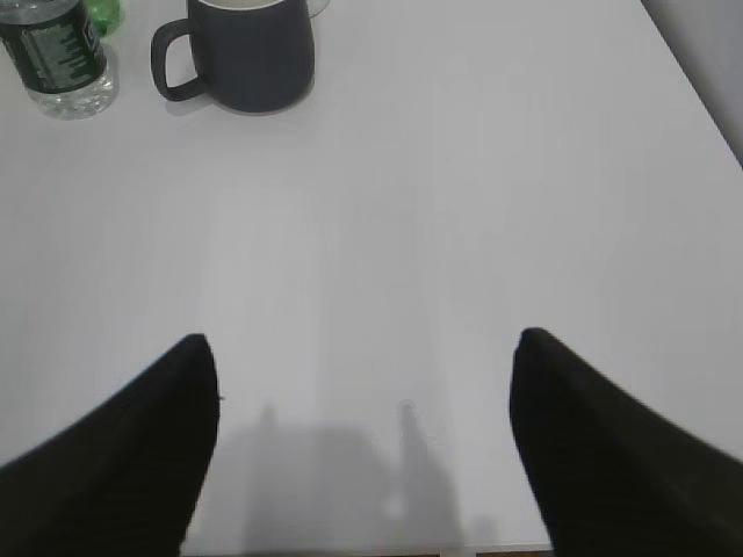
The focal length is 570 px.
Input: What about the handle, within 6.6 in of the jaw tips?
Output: No
